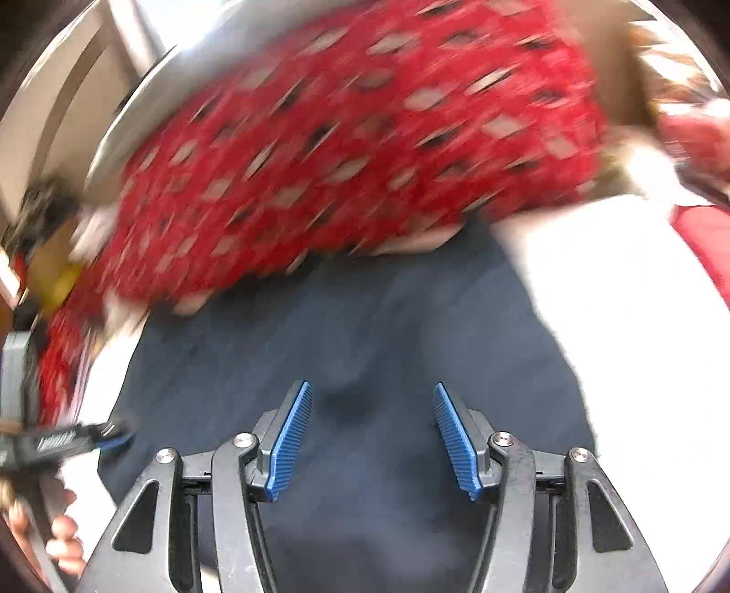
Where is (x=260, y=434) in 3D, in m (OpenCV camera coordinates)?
(-0.037, 0.041, 0.083)

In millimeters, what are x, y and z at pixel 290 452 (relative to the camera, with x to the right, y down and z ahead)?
(-28, 49, 87)

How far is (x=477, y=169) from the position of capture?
0.914ft

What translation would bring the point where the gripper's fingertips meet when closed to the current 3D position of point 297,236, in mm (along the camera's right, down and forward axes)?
(-101, -139, 236)

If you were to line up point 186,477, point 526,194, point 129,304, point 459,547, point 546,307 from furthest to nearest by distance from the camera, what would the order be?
point 129,304, point 526,194, point 546,307, point 459,547, point 186,477

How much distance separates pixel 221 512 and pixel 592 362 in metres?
0.190

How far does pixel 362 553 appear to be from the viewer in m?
0.096

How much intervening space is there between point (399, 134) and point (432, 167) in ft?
0.173

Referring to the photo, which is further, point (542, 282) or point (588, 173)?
point (588, 173)

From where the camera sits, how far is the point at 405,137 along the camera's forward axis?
26.3cm

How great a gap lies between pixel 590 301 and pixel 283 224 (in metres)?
0.354

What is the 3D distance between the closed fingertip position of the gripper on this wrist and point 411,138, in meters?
0.266

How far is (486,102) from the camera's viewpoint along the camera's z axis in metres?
0.221

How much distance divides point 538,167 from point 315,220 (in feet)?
0.953

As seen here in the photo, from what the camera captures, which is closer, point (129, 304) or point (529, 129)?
point (529, 129)

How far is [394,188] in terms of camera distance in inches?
12.11

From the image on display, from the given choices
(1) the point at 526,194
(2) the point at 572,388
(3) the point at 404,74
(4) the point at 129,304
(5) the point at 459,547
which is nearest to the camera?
(5) the point at 459,547

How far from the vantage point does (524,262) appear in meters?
0.204

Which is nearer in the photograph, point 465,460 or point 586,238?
point 465,460

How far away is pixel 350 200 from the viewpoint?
1.062 ft

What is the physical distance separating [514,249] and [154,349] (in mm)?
393

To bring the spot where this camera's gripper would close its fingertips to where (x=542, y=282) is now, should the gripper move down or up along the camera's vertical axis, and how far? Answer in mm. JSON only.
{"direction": "up", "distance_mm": 59}

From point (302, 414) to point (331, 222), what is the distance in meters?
0.287

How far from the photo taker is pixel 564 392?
12.1 centimetres

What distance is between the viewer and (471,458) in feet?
0.237

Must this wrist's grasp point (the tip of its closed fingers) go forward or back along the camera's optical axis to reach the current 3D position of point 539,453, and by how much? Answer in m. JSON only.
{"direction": "back", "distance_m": 0.057}

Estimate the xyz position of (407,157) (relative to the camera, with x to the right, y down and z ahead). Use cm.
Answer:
(4.1, -17.3, 28.0)
